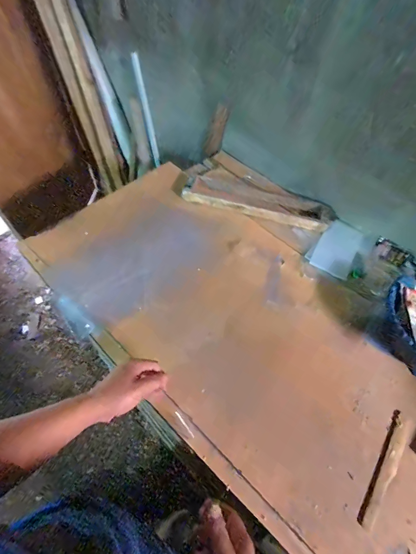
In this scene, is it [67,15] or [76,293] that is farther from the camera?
[67,15]

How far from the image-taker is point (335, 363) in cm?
63.8

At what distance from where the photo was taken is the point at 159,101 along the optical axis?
50.17 inches

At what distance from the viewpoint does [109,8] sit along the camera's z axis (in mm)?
1130

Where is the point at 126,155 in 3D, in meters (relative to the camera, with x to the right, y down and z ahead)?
(-0.409, -0.615, 1.516)

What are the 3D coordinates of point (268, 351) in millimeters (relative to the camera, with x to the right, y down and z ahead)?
(139, 170, 689)

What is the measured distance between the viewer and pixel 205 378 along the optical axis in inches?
26.73

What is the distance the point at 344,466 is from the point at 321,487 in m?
0.06

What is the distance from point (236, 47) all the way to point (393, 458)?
3.548 ft

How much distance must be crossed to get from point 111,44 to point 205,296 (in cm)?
116.4

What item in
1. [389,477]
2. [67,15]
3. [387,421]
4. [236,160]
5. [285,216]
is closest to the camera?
[389,477]

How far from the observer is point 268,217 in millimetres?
891

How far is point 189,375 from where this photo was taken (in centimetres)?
68.1

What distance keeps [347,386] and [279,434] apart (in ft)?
0.56

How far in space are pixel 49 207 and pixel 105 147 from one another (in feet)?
1.60

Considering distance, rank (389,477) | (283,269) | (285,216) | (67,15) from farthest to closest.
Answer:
(67,15), (285,216), (283,269), (389,477)

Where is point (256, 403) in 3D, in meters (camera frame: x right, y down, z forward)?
(0.105, 0.273, 0.645)

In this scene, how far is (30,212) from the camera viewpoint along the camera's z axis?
163.6 cm

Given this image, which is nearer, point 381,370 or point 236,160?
point 381,370

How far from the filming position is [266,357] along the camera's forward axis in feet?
2.25

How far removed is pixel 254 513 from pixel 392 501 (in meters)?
0.24

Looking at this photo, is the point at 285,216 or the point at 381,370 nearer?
the point at 381,370

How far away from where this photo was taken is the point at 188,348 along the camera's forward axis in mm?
702
